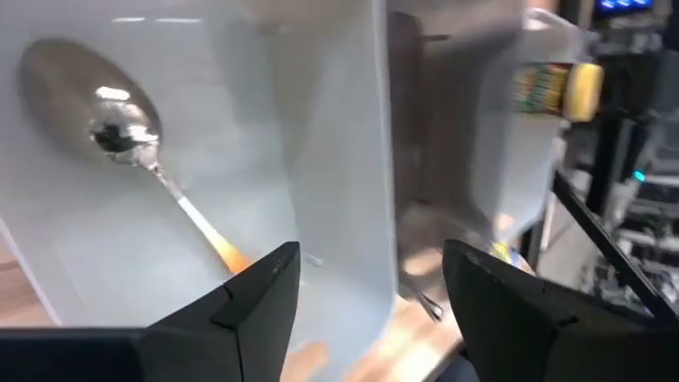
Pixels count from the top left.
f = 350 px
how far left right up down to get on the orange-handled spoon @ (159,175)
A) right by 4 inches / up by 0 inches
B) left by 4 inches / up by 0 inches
B
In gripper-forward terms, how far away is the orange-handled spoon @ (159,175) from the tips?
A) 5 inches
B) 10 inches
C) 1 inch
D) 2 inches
D
